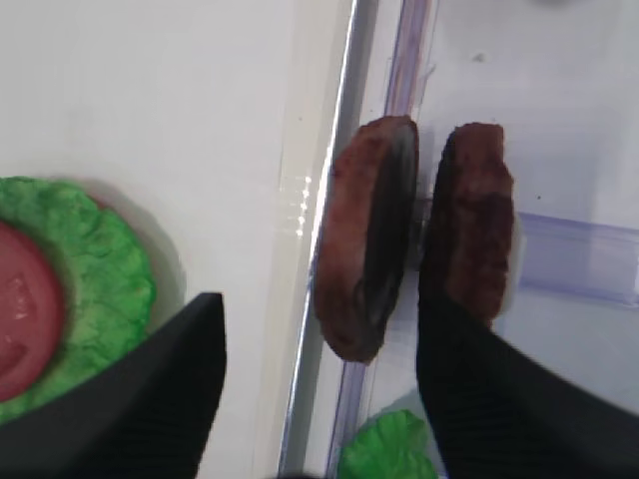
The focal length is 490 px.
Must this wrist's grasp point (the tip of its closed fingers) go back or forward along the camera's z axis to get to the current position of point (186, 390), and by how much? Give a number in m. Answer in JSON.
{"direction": "back", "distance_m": 0.040}

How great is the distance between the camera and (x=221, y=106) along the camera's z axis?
0.23 m

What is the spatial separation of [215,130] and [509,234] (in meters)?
0.15

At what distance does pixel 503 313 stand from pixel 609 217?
62 mm

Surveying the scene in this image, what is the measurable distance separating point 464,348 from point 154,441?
0.06 meters

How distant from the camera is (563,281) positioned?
22.0 centimetres

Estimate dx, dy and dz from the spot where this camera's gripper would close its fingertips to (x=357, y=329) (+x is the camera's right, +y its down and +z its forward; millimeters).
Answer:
(11, 7, 25)

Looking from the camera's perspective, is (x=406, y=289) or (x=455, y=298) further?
(x=406, y=289)

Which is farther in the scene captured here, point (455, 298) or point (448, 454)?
point (455, 298)

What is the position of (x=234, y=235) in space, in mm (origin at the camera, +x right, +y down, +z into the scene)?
(-43, 5, 236)

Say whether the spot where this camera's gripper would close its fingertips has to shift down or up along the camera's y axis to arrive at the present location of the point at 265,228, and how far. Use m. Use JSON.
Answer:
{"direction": "up", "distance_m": 0.023}

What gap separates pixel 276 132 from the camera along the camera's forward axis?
0.754 feet

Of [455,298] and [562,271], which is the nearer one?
[455,298]

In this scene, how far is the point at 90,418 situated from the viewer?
0.218ft

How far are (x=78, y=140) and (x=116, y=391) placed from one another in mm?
200

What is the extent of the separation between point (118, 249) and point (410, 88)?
152 millimetres

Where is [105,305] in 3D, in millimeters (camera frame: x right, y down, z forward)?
(-99, 37, 224)

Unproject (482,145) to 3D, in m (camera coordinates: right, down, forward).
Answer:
(0.049, -0.024, 0.148)

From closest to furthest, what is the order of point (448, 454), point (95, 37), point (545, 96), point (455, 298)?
1. point (448, 454)
2. point (455, 298)
3. point (545, 96)
4. point (95, 37)

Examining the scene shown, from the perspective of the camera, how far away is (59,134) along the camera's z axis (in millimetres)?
243

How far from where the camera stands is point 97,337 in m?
0.22

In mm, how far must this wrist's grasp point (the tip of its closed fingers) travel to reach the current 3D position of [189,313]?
34

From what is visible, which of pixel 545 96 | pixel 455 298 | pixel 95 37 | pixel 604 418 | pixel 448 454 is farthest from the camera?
pixel 95 37

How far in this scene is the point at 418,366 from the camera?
0.11 metres

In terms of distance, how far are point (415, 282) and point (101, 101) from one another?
6.87 inches

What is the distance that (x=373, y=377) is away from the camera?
0.23 m

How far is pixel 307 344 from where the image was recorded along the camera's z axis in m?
0.23
